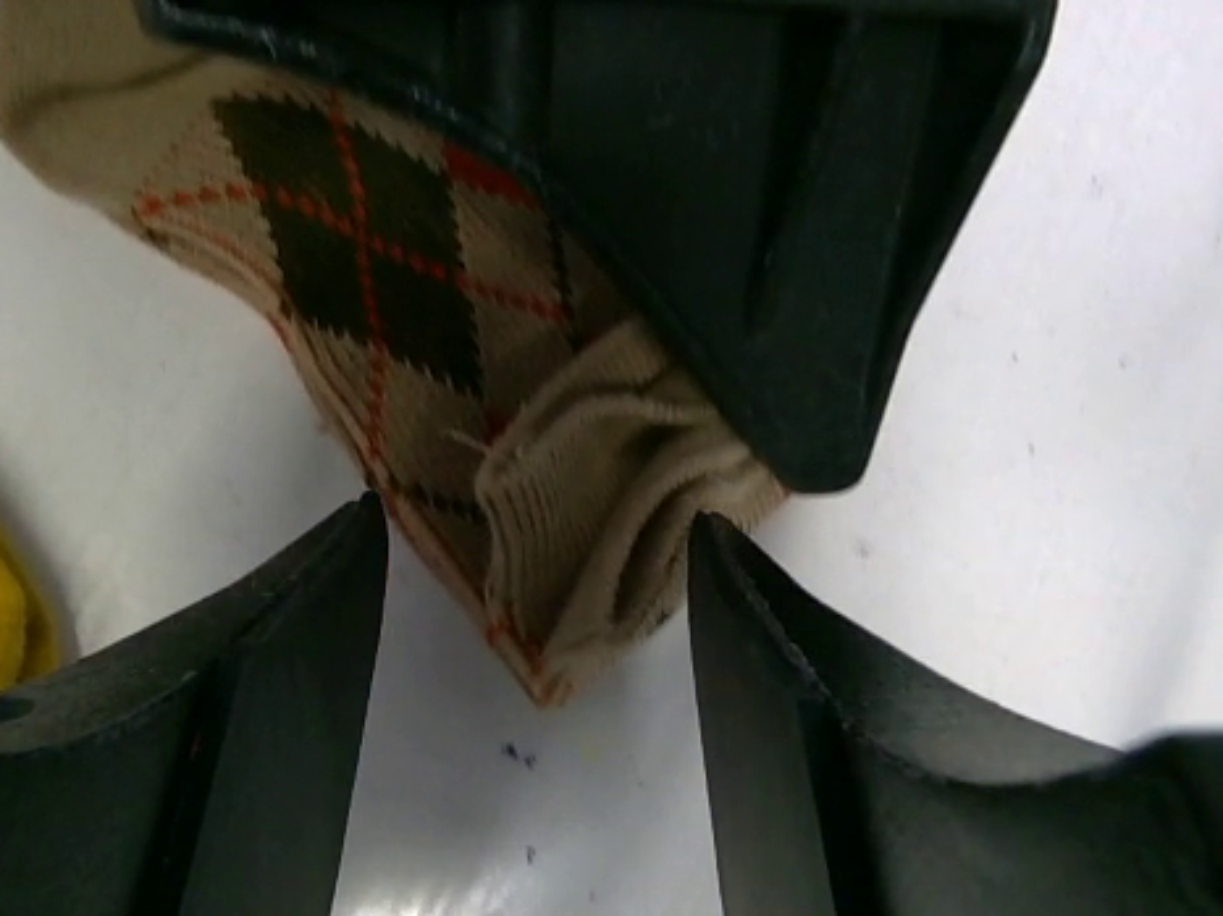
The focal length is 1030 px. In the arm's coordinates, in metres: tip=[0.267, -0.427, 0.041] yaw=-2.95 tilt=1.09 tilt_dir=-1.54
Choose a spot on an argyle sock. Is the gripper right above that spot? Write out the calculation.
Argyle sock: pixel (400, 276)
Where the gripper would land: (512, 538)
Gap right in the image ≈ -0.019 m
Gap up in the image ≈ 0.041 m
Image right, in the arm's axes = (cos(yaw), sin(yaw)) = (cos(-2.95), sin(-2.95)) = (-0.982, -0.190)
Image up, in the arm's axes = (-sin(yaw), cos(yaw)) = (0.190, -0.982)
Move = gap right · image right + gap up · image up = -0.019 · (-0.982, -0.190) + 0.041 · (0.190, -0.982) = (0.026, -0.037) m
New position = tip + move = (0.267, -0.427) + (0.026, -0.037) = (0.293, -0.464) m
Length of the move = √(0.026² + (-0.037)²) = 0.045 m
Lined up (within 0.02 m)? 0.045 ≥ 0.02, so no
